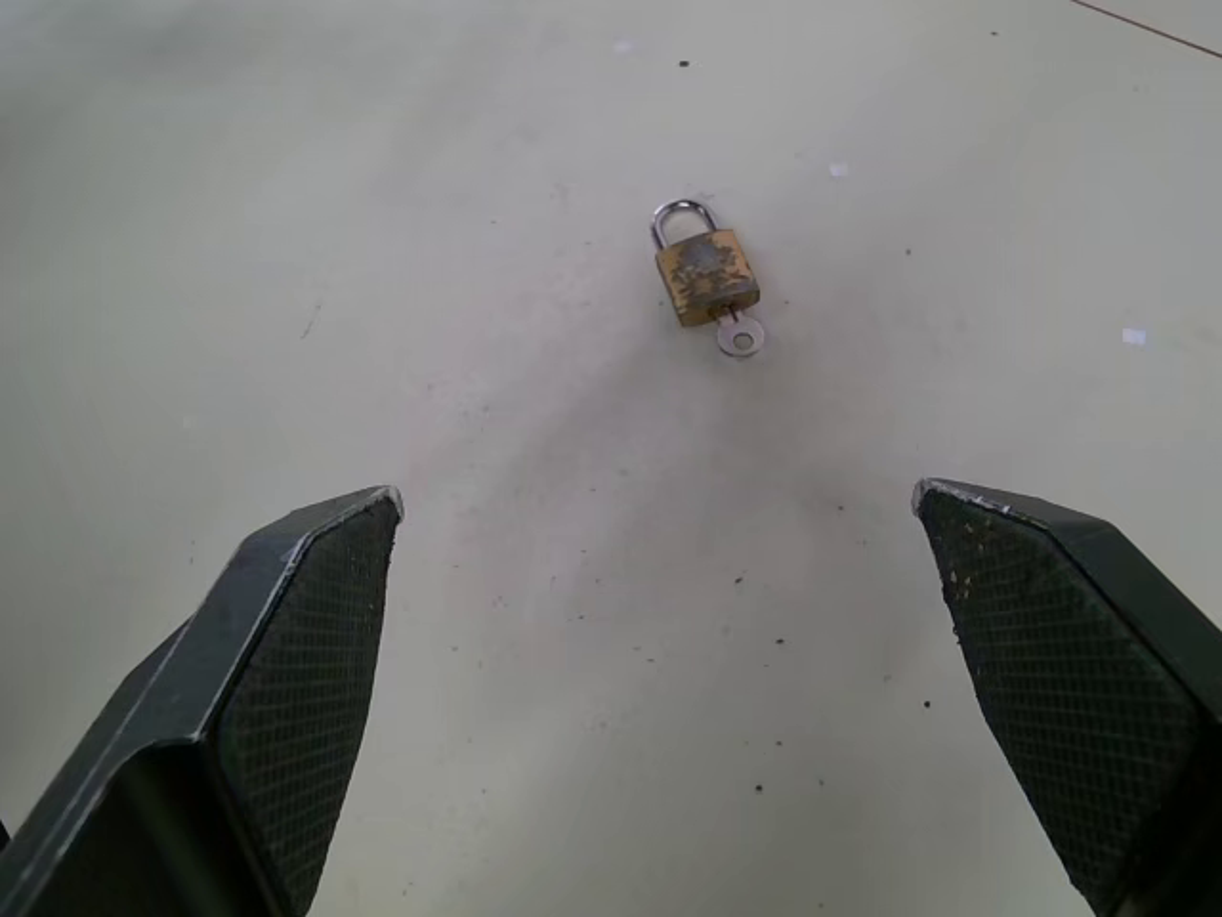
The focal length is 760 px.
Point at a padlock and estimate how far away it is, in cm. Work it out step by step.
Location: (707, 274)
Edges: (662, 274), (738, 243)
Size in pixels = sqrt((738 - 662)^2 + (274 - 243)^2) = 82 px
True size ≈ 2.2 cm
Distance from the camera = focal length * true size / size in pixels = 760 * 2.2 / 82 = 20.4 cm
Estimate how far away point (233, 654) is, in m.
0.061
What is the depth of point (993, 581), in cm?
8.5
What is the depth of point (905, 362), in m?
0.185
